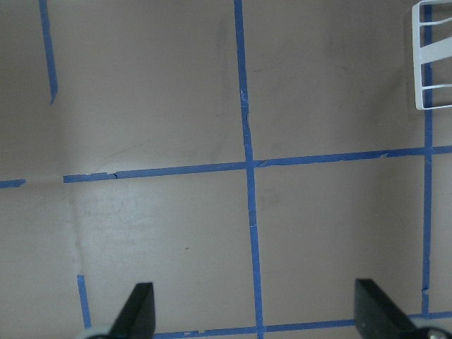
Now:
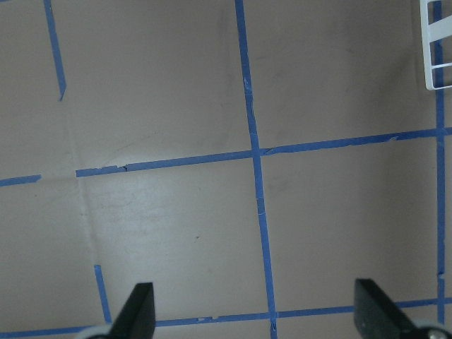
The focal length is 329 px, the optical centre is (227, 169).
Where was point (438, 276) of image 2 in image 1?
[423, 292]
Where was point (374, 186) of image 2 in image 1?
[364, 202]
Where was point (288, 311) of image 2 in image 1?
[276, 326]
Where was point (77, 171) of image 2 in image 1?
[64, 177]
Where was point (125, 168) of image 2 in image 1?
[115, 175]
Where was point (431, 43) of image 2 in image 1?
[422, 65]
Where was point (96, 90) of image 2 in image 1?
[89, 94]
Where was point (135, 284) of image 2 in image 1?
[119, 296]
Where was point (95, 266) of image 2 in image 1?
[78, 276]
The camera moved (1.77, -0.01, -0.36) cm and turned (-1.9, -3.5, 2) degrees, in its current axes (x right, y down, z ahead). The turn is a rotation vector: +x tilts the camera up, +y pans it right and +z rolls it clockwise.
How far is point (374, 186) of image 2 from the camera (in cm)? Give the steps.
In image 1: (364, 202)
Lens distortion: small
With the camera's turn undone = (364, 202) rotated by (1.9, 3.5, -2) degrees = (389, 187)
Shift in x = 389 - 374 = 15 px
Pixels from centre = 389 - 227 = 162 px
Depth = (focal length × move right - pixels from centre × move ahead) / shift = (329 × 1.77 - 162 × (-0.36)) / 15 = (582.33 - (-58.32)) / 15 = 640.65 / 15 = 42.7 cm
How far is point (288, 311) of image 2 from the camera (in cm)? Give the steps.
In image 1: (276, 326)
Lens distortion: small
With the camera's turn undone = (276, 326) rotated by (1.9, 3.5, -2) degrees = (301, 312)
Shift in x = 301 - 288 = 13 px
Pixels from centre = 301 - 227 = 74 px
Depth = (focal length × move right - pixels from centre × move ahead) / shift = (329 × 1.77 - 74 × (-0.36)) / 13 = (582.33 - (-26.64)) / 13 = 608.97 / 13 = 46.8 cm
